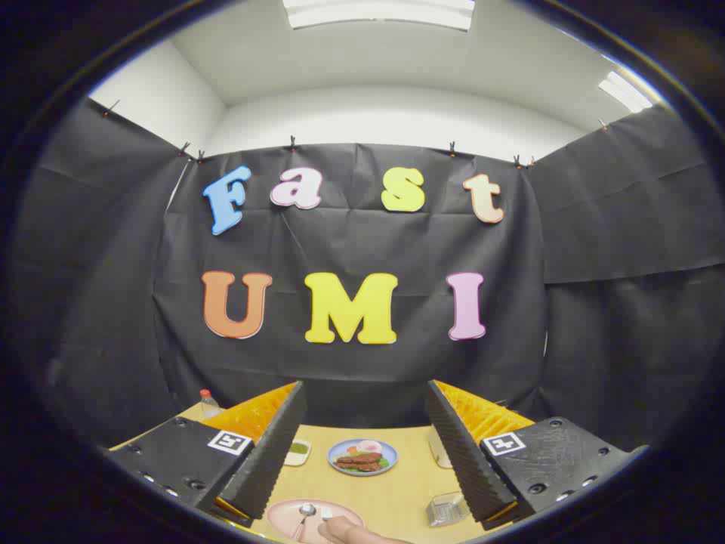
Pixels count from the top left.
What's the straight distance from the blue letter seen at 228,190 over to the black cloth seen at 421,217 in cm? 85.6 cm
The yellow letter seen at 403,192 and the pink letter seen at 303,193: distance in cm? 40.6 cm
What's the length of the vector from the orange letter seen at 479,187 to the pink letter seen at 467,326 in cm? 71.9 cm
